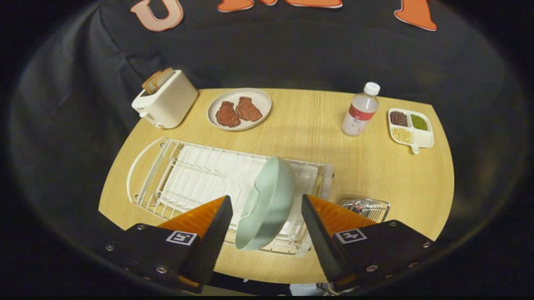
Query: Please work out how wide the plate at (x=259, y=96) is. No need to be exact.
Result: I'd estimate 20 centimetres.
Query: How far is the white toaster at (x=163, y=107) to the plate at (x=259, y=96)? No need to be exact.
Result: It's about 29 centimetres.
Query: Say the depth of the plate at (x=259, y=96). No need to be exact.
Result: The plate at (x=259, y=96) sits about 53 centimetres away.
